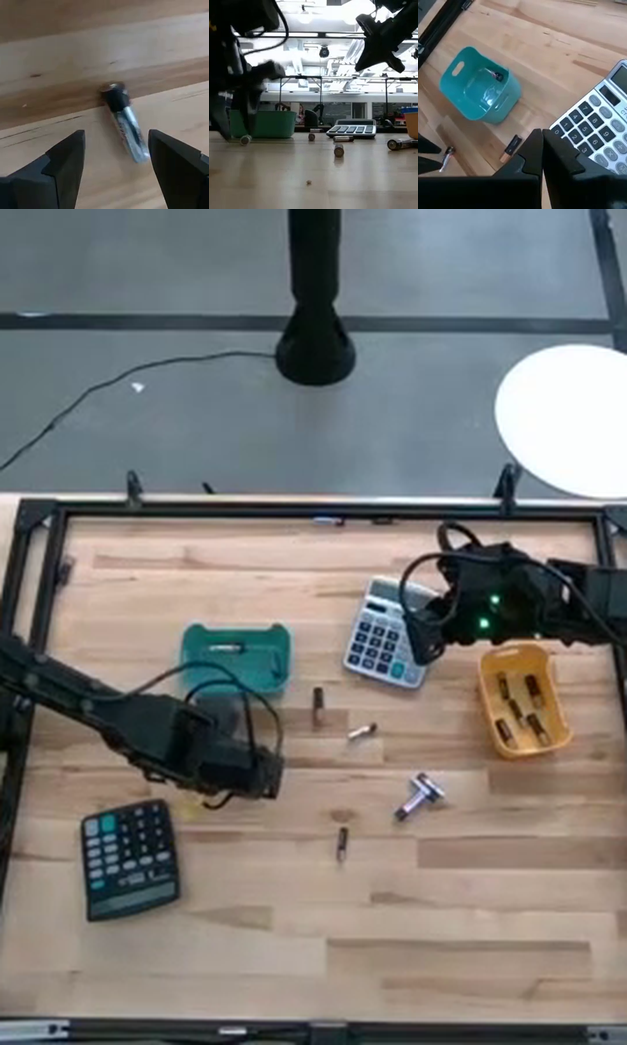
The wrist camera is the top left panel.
Operator: How much further along its pointing direction must the tool tip go to reach the level of the battery at pixel x=125, y=121? Report lengths in meters.
Robot: Around 0.006 metres
Operator: lateral/vertical alignment correction for the battery at pixel x=125, y=121
Report lengths in meters.
Robot: 0.004 metres to the right, 0.008 metres up
